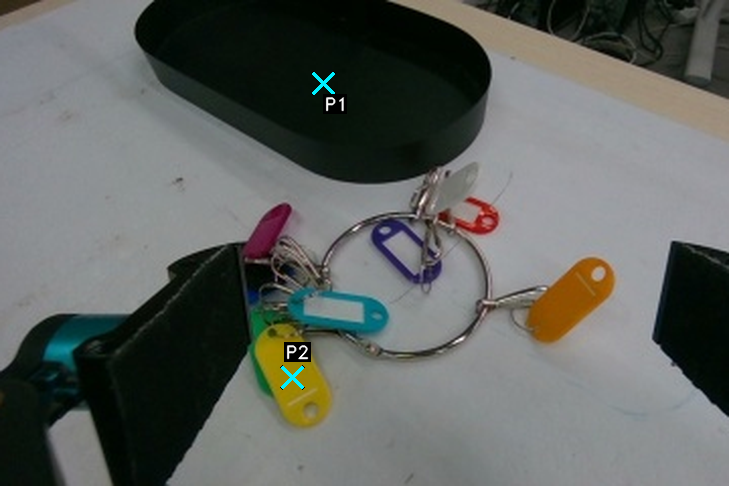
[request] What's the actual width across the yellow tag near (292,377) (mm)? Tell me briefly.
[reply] Maybe 23 millimeters.
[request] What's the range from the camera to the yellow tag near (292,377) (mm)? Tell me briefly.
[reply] Around 193 millimeters.
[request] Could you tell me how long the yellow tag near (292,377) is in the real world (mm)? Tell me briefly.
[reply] Roughly 49 millimeters.
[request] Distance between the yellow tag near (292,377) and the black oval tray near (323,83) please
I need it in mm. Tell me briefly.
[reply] Looks like 228 millimeters.
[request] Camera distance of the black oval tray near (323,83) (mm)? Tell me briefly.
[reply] Approximately 333 millimeters.
